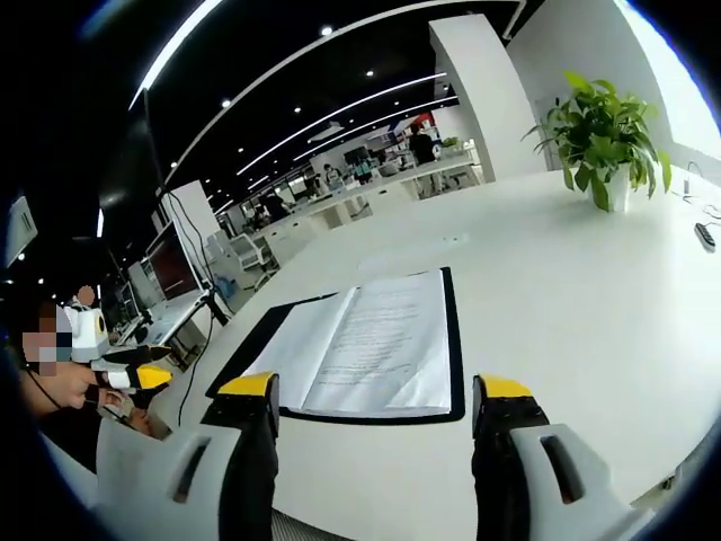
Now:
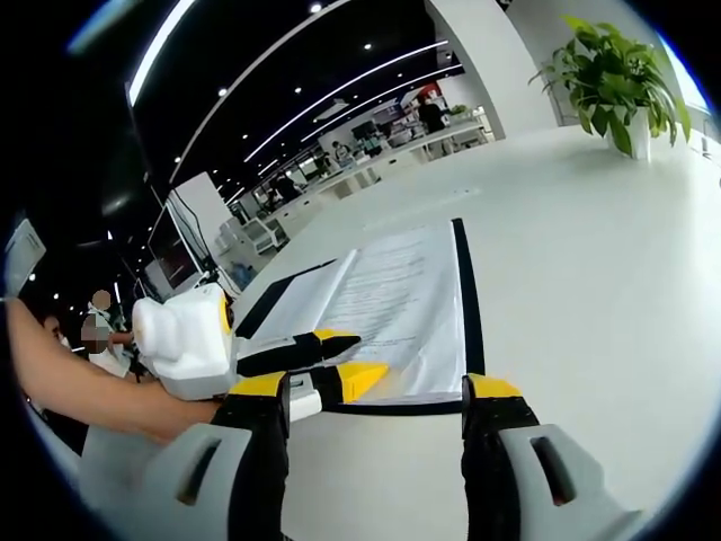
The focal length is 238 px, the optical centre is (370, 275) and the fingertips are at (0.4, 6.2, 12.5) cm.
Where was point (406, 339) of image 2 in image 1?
[403, 366]
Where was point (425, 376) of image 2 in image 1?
[421, 394]
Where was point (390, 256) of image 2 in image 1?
[387, 297]
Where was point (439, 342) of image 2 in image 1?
[431, 368]
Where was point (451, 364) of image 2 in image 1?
[440, 386]
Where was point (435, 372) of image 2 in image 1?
[428, 391]
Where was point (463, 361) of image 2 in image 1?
[449, 383]
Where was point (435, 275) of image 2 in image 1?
[426, 319]
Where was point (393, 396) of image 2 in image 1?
[393, 409]
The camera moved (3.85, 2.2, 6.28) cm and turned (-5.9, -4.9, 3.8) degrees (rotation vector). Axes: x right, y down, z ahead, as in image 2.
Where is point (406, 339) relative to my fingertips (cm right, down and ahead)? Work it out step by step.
Match in image 1: (403, 366)
Lens distortion: too large to triangulate
Depth by eye ~ 21.1 cm
Right of the camera ~ 3.3 cm
Down from the camera ~ 5.9 cm
Offset = (right, down, depth) - fingertips = (3.3, 5.9, 21.1) - (0.4, 6.2, 12.5) = (2.9, -0.3, 8.6) cm
Would closing now pinch that exact spot? no
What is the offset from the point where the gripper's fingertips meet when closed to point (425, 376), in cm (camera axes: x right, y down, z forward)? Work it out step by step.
Match in image 1: (421, 394)
Lens distortion: too large to triangulate
Depth by eye ~ 16.7 cm
Right of the camera ~ 4.2 cm
Down from the camera ~ 7.7 cm
Offset = (right, down, depth) - fingertips = (4.2, 7.7, 16.7) - (0.4, 6.2, 12.5) = (3.8, 1.5, 4.2) cm
Would closing now pinch that exact spot? no
